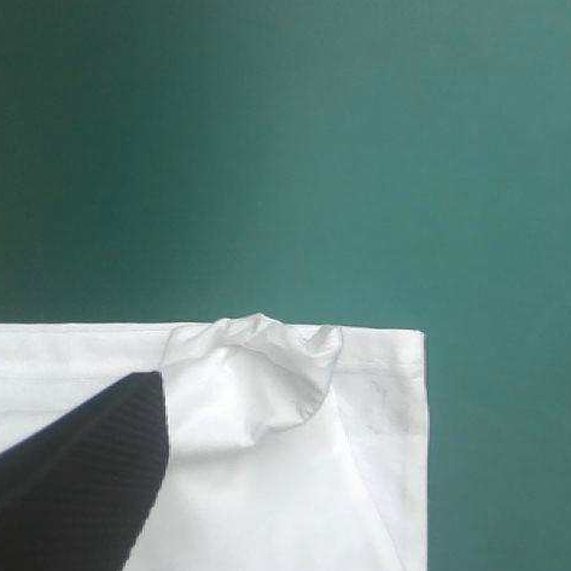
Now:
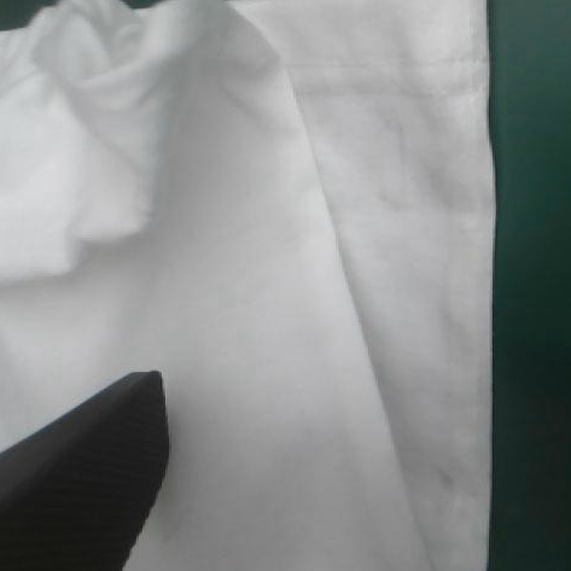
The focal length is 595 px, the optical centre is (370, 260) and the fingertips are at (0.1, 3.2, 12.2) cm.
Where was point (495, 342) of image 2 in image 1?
[428, 506]
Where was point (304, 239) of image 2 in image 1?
[334, 446]
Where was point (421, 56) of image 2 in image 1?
[402, 359]
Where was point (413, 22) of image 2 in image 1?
[399, 344]
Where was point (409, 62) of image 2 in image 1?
[396, 361]
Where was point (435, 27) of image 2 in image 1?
[408, 347]
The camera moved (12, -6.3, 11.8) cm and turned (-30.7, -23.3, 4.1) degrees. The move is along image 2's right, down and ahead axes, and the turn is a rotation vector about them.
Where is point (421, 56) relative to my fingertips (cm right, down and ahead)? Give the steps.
Match in image 1: (402, 359)
Lens distortion: small
Corrected for the turn = (402, 359) rotated by (30.7, 23.3, -4.1) degrees = (678, 2)
Disparity in x = 678 − 421 = 257 px
Pixels from centre = 678 − 370 = 308 px
Depth = (focal length × move right − pixels from centre × move ahead) ÷ disparity = (595 × 12 − 308 × 11.8) ÷ 257 = (7140 − 3634.4) ÷ 257 = 3505.6 ÷ 257 = 13.6 cm
Right of the camera = (x − centre x) × depth ÷ focal length = (421 − 370) × 13.6 ÷ 595 = 1.2 cm
Down from the camera = (y − centre y) × depth ÷ focal length = (56 − 260) × 13.6 ÷ 595 = -4.7 cm
From the fingertips = (right, down, depth) − fingertips = (1.2, -4.7, 13.6) − (0.1, 3.2, 12.2) = (1.1, -7.9, 1.4) cm
Would closing now pinch that exact spot? no
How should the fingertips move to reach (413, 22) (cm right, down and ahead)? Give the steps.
Match in image 1: (399, 344)
Lens distortion: small
Corrected for the turn = (399, 344) rotated by (30.7, 23.3, -4.1) degrees = (676, -17)
Disparity in x = 676 − 413 = 263 px
Pixels from centre = 676 − 370 = 306 px
Depth = (focal length × move right − pixels from centre × move ahead) ÷ disparity = (595 × 12 − 306 × 11.8) ÷ 263 = (7140 − 3610.8) ÷ 263 = 3529.2 ÷ 263 = 13.4 cm
Right of the camera = (x − centre x) × depth ÷ focal length = (413 − 370) × 13.4 ÷ 595 = 1.0 cm
Down from the camera = (y − centre y) × depth ÷ focal length = (22 − 260) × 13.4 ÷ 595 = -5.4 cm
From the fingertips = (right, down, depth) − fingertips = (1.0, -5.4, 13.4) − (0.1, 3.2, 12.2) = (0.9, -8.6, 1.2) cm
Would closing now pinch that exact spot? no
